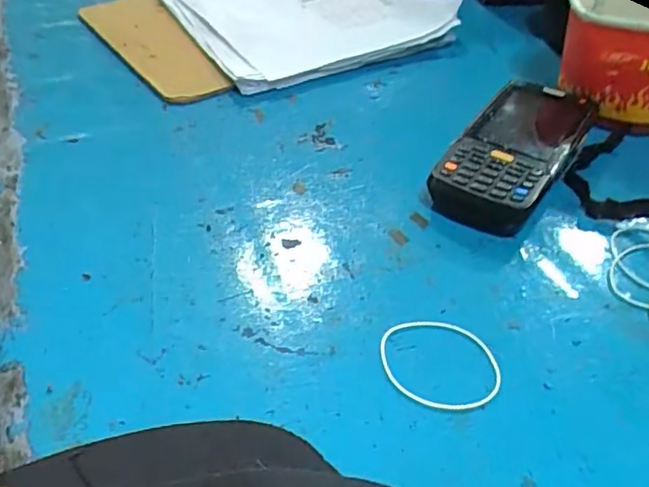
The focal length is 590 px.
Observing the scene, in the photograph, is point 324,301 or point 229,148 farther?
point 229,148

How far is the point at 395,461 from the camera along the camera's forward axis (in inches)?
10.22

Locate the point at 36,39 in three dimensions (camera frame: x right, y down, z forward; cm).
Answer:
(-27.4, -19.4, 56.4)

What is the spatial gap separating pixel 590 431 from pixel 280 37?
47.4 centimetres

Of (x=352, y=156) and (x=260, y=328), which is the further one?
(x=352, y=156)

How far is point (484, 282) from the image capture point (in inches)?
13.29

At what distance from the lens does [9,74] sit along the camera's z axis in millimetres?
501

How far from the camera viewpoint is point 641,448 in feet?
0.865

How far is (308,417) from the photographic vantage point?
0.274m

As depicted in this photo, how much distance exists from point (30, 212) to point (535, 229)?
0.321 metres

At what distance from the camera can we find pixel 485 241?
362 mm

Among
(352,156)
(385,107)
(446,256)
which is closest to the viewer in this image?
(446,256)

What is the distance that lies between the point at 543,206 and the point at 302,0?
37.4cm

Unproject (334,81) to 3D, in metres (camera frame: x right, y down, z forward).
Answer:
(0.008, -0.140, 0.513)

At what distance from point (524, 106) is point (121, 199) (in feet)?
0.961

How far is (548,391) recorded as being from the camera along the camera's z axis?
0.285 meters

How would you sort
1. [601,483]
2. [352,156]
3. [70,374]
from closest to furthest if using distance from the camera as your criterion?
1. [601,483]
2. [70,374]
3. [352,156]

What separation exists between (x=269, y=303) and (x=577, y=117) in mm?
267

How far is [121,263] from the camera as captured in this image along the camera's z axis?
34.5 centimetres

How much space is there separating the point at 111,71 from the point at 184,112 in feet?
0.276

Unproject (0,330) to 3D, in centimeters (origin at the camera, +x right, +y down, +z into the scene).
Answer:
(-16.8, 4.5, 30.8)

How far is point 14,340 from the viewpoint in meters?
0.305

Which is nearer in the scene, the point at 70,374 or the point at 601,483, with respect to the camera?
the point at 601,483
